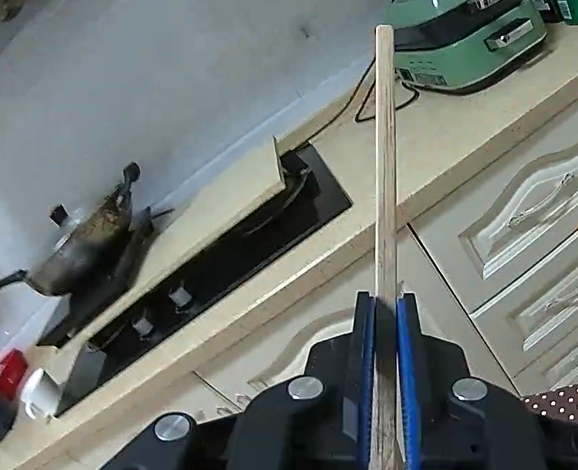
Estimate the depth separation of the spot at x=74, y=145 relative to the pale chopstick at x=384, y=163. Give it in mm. 905 millimetres farther.
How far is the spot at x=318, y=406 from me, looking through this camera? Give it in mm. 80 millimetres.
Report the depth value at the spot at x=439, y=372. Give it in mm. Looks like 85 millimetres.
